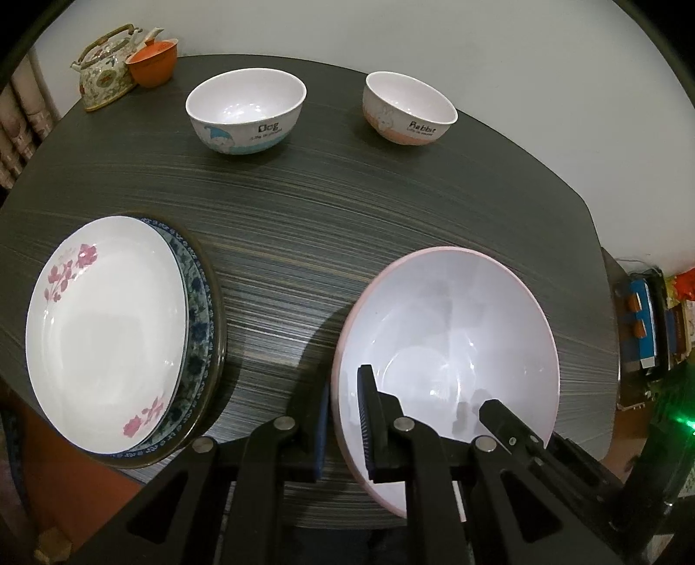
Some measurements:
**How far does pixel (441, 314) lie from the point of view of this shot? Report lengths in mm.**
175 mm

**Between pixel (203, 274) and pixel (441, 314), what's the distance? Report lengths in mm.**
162 mm

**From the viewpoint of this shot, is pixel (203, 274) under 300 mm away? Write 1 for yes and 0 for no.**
1

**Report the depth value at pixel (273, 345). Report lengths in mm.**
185 mm

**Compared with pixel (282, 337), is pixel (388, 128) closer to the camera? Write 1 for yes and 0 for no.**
0

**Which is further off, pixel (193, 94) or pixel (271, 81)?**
pixel (271, 81)

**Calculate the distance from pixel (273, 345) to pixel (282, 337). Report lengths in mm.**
9 mm

